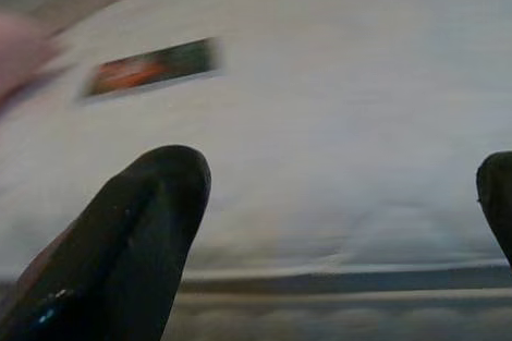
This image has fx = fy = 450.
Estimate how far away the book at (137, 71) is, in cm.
69.4
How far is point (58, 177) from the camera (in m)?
0.49
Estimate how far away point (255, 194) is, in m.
0.44
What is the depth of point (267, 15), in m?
0.87
